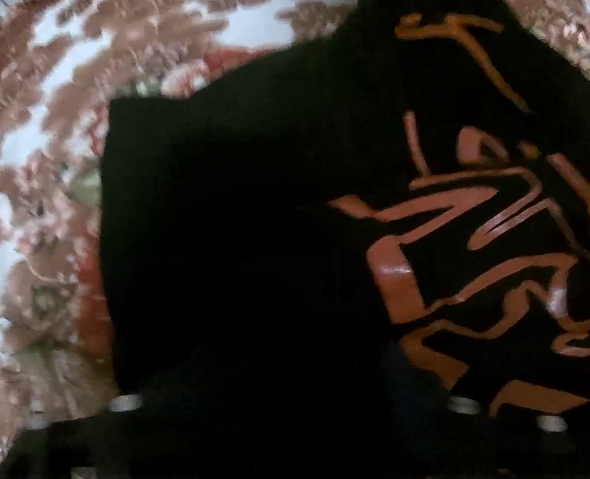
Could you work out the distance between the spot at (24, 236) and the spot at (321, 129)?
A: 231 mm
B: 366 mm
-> A
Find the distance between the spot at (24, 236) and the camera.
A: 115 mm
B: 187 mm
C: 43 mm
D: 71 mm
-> B
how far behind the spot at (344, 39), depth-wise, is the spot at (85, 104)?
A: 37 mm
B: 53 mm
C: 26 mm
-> A
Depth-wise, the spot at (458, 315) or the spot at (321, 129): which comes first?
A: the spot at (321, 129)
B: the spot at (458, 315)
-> B
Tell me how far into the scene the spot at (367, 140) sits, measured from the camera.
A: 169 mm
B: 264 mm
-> A
